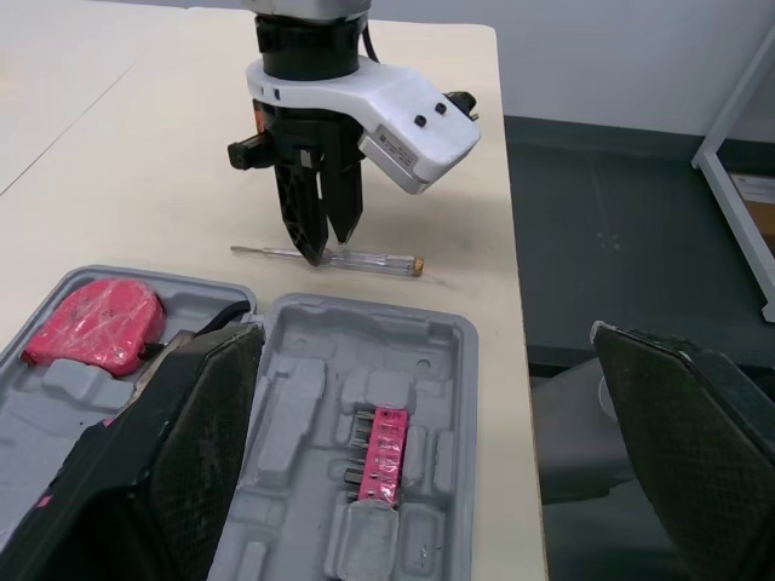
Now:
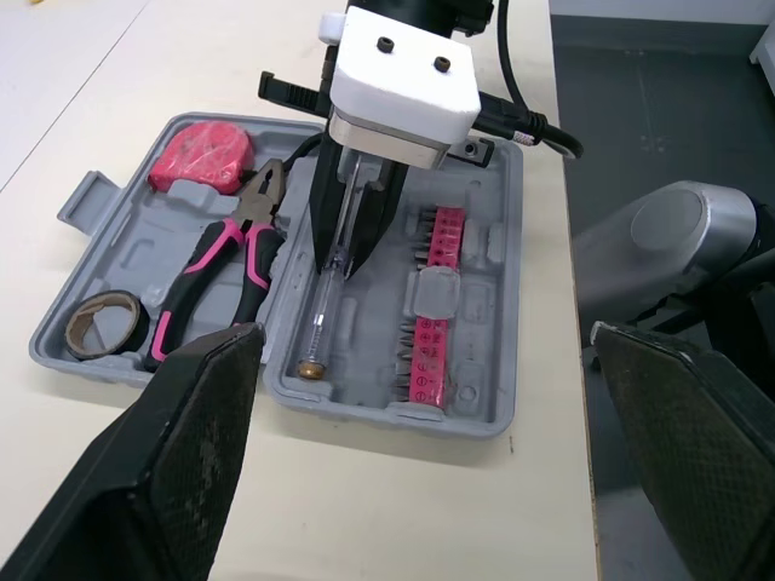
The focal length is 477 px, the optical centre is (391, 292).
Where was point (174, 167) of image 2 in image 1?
[58, 341]
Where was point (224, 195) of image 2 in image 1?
[117, 379]
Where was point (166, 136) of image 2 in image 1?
[57, 296]
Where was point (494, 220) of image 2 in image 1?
[444, 428]
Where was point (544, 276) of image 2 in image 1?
[503, 498]
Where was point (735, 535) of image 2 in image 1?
on the gripper
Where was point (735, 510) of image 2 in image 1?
on the gripper
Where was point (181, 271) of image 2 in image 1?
[37, 501]
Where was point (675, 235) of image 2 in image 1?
hidden
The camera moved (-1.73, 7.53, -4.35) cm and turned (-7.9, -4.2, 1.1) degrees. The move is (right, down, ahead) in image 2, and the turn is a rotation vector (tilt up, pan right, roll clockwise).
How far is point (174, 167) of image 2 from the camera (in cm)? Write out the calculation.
Same point in image 1: (58, 341)
Lens distortion: small
Corrected for the turn = (58, 341) rotated by (7.9, 4.2, -1.1) degrees = (109, 280)
Shift in y = 280 − 167 = 113 px
Pixels from centre = 280 − 292 = -12 px
Depth = (focal length × move down − pixels from centre × move ahead) ÷ shift = (477 × 7.53 − (-12) × (-4.35)) ÷ 113 = (3591.81 − 52.2) ÷ 113 = 3539.61 ÷ 113 = 31.3 cm
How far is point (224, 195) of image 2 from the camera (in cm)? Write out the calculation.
Same point in image 1: (117, 379)
Lens distortion: small
Corrected for the turn = (117, 379) rotated by (7.9, 4.2, -1.1) degrees = (167, 315)
Shift in y = 315 − 195 = 120 px
Pixels from centre = 315 − 292 = 23 px
Depth = (focal length × move down − pixels from centre × move ahead) ÷ shift = (477 × 7.53 − 23 × (-4.35)) ÷ 120 = (3591.81 − (-100.05)) ÷ 120 = 3691.86 ÷ 120 = 30.8 cm
